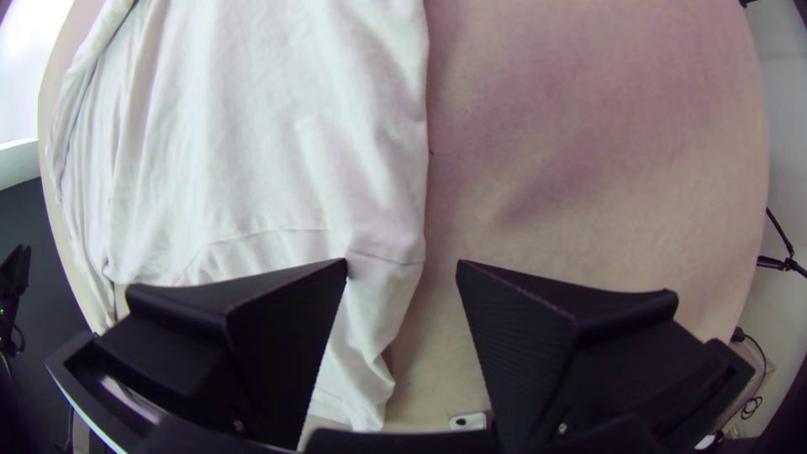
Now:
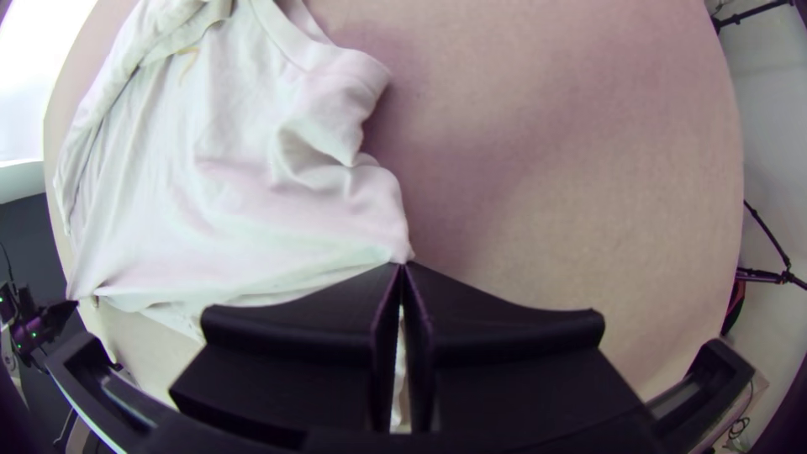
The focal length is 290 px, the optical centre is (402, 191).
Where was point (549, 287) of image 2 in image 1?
[610, 203]
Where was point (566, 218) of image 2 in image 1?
[623, 121]
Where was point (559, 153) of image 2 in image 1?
[610, 52]
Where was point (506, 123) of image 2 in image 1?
[557, 14]
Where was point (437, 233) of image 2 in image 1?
[490, 126]
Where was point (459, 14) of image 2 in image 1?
out of view
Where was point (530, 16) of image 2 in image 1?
out of view
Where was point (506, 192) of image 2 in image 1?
[563, 84]
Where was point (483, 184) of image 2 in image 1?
[539, 73]
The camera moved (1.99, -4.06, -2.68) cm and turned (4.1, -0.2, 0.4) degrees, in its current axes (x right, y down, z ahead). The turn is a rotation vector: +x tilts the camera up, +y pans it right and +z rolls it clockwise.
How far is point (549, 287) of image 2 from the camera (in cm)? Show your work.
Same point in image 1: (610, 203)
Lens distortion: too large to triangulate
Estimated depth ≈ 14.0 cm
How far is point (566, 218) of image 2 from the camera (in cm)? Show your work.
Same point in image 1: (623, 121)
Lens distortion: too large to triangulate
Estimated depth ≈ 13.4 cm
